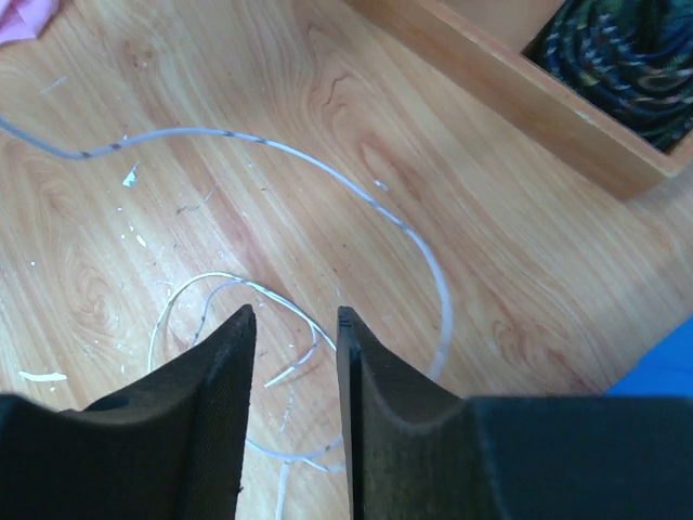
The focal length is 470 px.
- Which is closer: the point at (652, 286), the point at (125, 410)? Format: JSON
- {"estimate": "point at (125, 410)"}
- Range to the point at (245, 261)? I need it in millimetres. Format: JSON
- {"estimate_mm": 276}
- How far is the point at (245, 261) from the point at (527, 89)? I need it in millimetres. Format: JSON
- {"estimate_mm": 176}
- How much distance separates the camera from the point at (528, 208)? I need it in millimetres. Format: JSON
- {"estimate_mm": 261}
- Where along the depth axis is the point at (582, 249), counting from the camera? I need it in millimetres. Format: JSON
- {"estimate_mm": 255}
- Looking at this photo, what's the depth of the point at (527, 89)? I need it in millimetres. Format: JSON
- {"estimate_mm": 228}
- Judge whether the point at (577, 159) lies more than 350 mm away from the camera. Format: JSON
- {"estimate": false}
